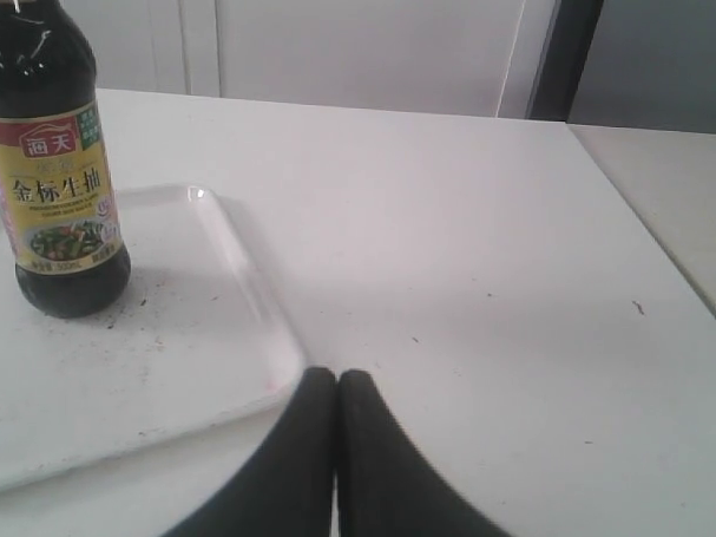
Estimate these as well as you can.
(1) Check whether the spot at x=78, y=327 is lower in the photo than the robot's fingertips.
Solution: No.
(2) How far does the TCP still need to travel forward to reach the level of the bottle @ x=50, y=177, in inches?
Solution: Estimated 8.5 in.
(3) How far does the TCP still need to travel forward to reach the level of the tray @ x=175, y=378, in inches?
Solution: Estimated 7.6 in.
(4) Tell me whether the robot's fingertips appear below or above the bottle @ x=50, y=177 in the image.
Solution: The robot's fingertips appear below the bottle @ x=50, y=177 in the image.
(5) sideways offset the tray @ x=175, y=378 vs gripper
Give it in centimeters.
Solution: Close to 9.1 cm to the left.
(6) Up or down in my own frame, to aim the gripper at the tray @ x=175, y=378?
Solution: Shift down.
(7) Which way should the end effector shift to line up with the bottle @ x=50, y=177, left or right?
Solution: Left, judging by the image.
